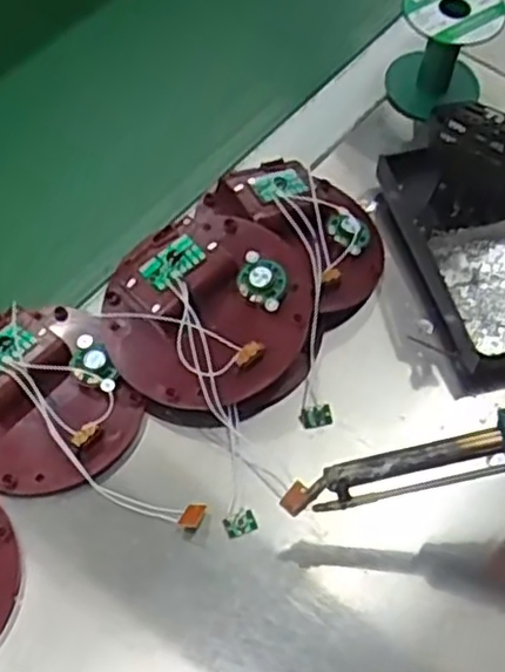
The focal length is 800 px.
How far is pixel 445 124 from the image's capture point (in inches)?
19.71

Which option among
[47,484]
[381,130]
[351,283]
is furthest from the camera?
[381,130]

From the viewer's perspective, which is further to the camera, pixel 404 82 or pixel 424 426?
pixel 404 82

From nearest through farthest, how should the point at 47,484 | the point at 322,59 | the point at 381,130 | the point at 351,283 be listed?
the point at 47,484 < the point at 351,283 < the point at 381,130 < the point at 322,59

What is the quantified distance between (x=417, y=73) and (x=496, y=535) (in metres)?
0.353

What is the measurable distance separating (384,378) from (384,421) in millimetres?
32

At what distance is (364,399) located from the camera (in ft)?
1.573

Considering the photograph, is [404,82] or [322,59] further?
[322,59]

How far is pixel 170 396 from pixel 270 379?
0.058m

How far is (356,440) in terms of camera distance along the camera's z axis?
1.536 feet

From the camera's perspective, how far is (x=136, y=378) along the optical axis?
0.466 meters

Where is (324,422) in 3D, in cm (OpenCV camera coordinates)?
(4.3, 5.1, 46.8)

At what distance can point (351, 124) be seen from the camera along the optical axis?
601 millimetres

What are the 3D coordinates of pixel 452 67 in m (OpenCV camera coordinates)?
(0.149, -0.198, 0.621)

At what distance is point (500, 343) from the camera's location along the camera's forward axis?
0.493 metres

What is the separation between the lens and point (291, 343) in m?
0.460

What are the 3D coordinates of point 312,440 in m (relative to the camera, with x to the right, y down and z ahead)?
(0.036, 0.062, 0.467)

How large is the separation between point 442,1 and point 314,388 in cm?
29.0

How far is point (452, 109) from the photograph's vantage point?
49.6 centimetres

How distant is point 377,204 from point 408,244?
0.046m

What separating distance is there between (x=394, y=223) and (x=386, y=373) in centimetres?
11.2

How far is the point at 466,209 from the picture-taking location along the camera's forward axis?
20.98 inches

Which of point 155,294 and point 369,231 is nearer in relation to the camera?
point 155,294
